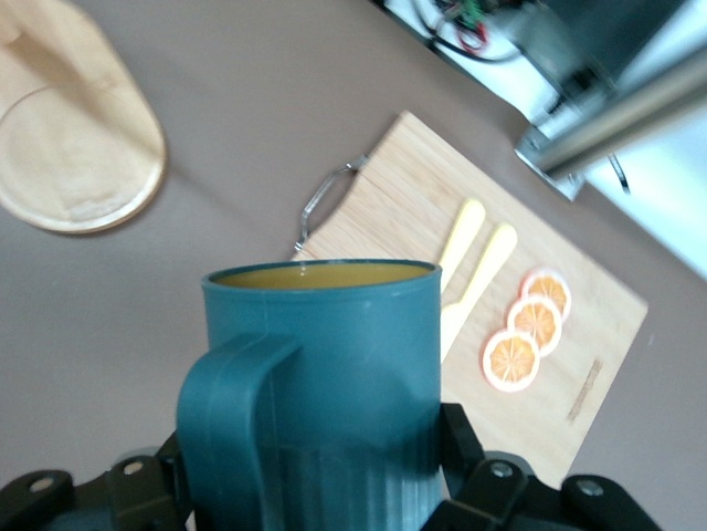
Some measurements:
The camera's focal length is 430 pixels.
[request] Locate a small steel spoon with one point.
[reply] Not in this picture
[request] I want to know how far the spot at pixel (452, 290) is from the spot at pixel (49, 86). [metres] No need to be exact.
[reply] 0.39 m
[request] I need to know which of the cup near (320, 375) and the spot at pixel (631, 417) is farther from the camera.
[reply] The spot at pixel (631, 417)
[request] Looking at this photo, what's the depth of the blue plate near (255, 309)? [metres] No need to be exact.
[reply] Blue plate not found
